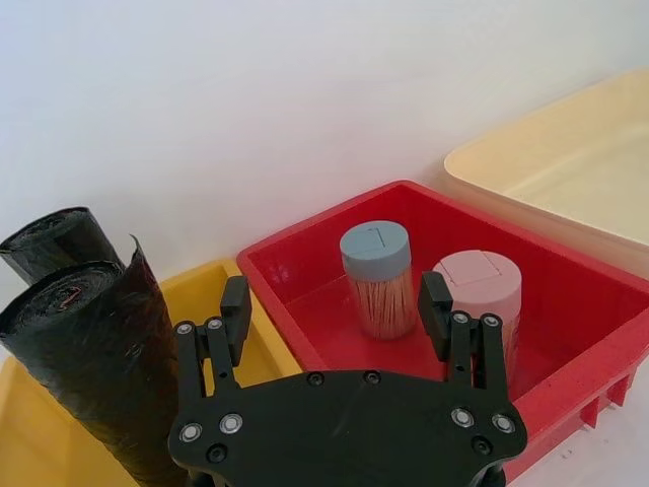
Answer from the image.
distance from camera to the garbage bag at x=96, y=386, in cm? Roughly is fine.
roughly 16cm

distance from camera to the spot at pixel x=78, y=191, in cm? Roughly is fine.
roughly 27cm

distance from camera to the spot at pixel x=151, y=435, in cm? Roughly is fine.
roughly 18cm

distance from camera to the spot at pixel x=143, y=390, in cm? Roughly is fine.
roughly 17cm

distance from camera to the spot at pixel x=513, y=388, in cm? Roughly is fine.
roughly 25cm

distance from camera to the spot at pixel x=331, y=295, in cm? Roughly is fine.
roughly 37cm

